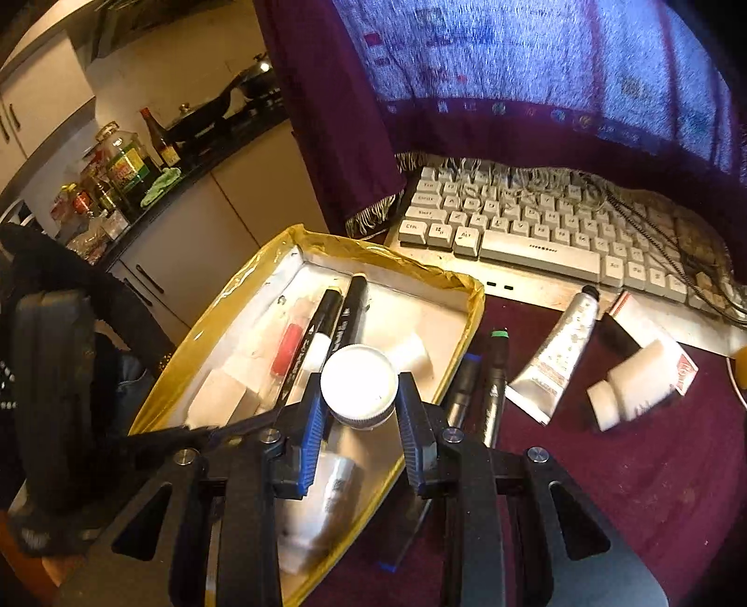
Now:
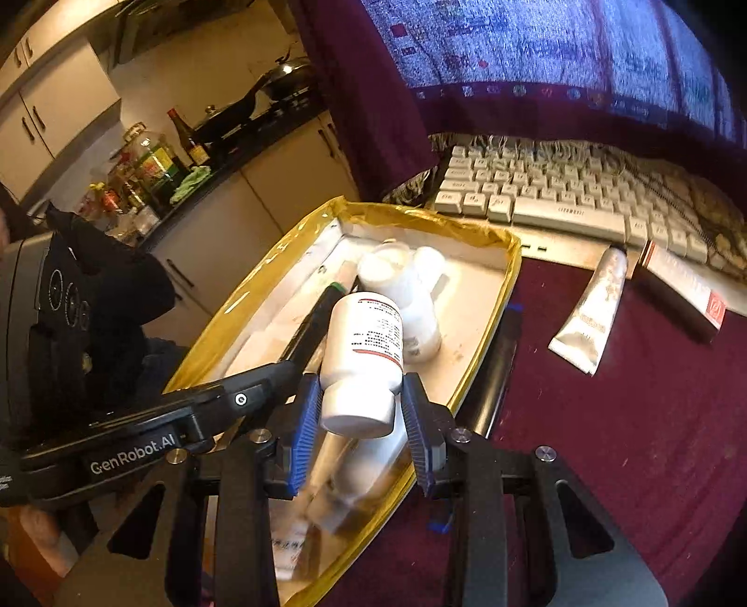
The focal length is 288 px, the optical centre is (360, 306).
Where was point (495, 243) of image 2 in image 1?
[457, 287]
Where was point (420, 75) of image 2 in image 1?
[391, 90]
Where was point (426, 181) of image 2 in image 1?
[391, 207]
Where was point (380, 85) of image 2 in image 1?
[346, 103]
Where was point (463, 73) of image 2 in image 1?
[438, 89]
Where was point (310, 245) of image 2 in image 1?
[269, 275]
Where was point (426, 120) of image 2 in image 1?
[394, 139]
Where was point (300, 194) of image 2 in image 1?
[271, 197]
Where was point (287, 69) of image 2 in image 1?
[265, 67]
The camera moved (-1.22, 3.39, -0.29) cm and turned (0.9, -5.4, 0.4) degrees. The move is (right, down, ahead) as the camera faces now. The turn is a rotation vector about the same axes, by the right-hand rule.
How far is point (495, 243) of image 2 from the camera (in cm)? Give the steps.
Match in image 1: (457, 287)
Lens distortion: too large to triangulate
Depth ≈ 18.7 cm
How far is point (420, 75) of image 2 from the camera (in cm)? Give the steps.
Match in image 1: (391, 90)
Lens distortion: too large to triangulate
Depth ≈ 21.9 cm
